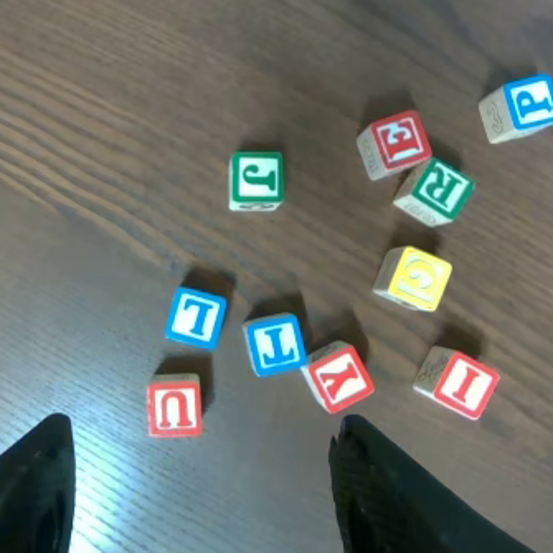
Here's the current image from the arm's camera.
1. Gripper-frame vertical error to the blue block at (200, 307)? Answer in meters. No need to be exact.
You'd move 0.09 meters down.
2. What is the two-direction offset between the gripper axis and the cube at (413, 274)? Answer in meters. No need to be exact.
Move 0.13 meters right and 0.07 meters down.
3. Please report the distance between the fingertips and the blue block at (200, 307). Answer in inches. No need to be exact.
About 8 inches from the blue block at (200, 307).
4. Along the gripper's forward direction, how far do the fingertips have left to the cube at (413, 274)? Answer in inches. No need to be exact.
Around 8 inches to go.
